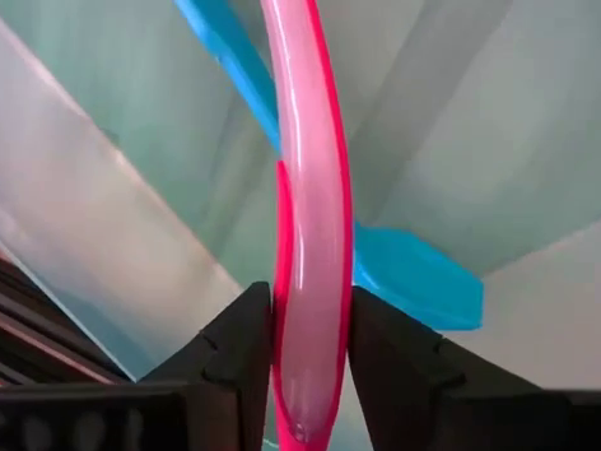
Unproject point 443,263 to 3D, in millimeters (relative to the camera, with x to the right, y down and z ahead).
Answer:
(57, 15, 170)

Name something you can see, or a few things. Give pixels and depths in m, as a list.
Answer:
- slim pink brush (310, 189): 0.092 m

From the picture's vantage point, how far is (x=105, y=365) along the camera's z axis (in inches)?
8.75

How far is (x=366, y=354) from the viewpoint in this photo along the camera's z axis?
8.8 cm

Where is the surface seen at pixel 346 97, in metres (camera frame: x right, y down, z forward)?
(0.018, -0.049, 0.161)

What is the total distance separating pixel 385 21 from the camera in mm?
150

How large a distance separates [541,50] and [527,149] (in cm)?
3.4

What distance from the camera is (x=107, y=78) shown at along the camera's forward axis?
178 millimetres

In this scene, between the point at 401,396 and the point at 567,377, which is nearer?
the point at 401,396

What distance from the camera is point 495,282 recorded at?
0.173m

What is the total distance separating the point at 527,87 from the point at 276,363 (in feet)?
0.426

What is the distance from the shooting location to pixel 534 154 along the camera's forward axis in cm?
15.7

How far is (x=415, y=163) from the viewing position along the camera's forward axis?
0.166 m

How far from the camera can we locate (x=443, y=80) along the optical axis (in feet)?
0.504

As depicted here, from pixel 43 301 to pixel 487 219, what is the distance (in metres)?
0.225

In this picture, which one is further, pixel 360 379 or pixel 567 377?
pixel 567 377

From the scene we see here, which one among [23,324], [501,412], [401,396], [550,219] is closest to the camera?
[501,412]

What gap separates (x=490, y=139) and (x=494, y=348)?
90mm
